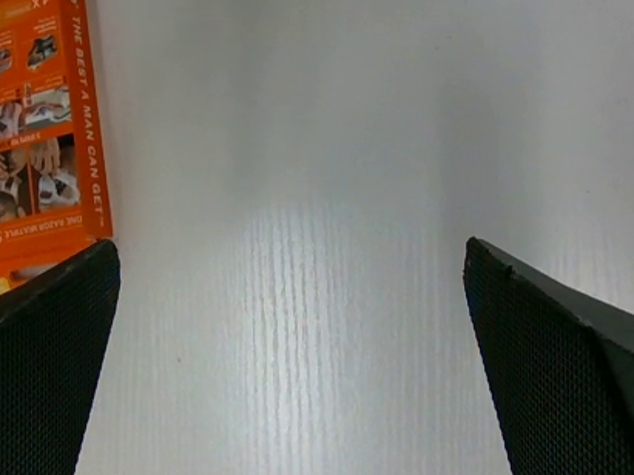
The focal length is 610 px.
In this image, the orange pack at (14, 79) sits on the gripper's left.
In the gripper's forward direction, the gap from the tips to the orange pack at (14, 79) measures 18.3 centimetres.
